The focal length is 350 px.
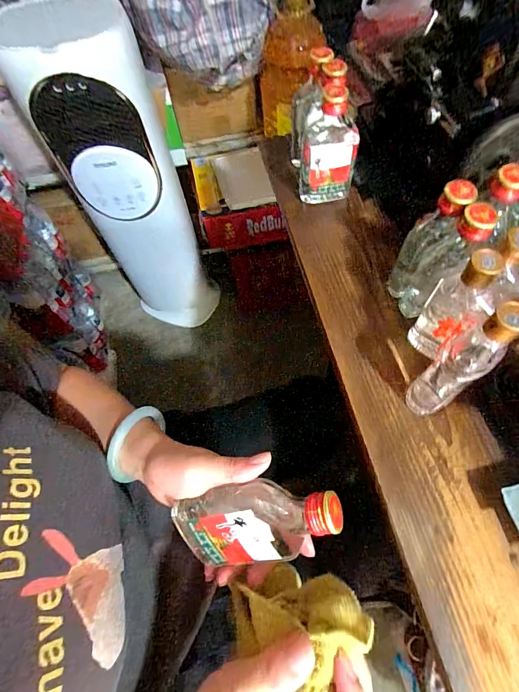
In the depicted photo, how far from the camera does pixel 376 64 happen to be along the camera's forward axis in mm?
409

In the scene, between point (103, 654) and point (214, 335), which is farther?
point (214, 335)

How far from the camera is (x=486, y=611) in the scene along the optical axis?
0.263m

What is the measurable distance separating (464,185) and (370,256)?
151 millimetres

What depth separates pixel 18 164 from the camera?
101.1cm

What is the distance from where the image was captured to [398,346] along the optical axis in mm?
381

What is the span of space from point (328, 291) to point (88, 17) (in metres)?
0.748

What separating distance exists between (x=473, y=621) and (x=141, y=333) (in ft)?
4.092

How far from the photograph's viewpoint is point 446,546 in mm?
284

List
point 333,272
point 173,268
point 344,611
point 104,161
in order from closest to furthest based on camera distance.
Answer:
point 344,611 < point 333,272 < point 104,161 < point 173,268

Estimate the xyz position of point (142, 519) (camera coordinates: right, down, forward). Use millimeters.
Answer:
(-123, 185, 366)

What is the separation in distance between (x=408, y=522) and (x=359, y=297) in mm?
250

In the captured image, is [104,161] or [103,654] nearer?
[103,654]

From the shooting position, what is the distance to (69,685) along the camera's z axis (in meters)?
0.210

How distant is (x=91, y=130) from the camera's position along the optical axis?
0.720m

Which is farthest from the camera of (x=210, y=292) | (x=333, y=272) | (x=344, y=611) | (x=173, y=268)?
(x=210, y=292)

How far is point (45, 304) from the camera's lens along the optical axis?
36.73 inches

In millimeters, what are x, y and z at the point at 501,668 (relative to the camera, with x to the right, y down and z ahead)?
(186, 248, 245)

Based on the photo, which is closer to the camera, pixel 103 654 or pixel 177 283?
pixel 103 654

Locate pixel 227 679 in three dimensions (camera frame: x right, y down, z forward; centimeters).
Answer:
(-1.9, 20.6, 20.4)

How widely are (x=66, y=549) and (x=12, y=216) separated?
906 millimetres

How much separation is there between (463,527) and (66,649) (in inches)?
12.34

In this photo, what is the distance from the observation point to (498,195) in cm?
31.7
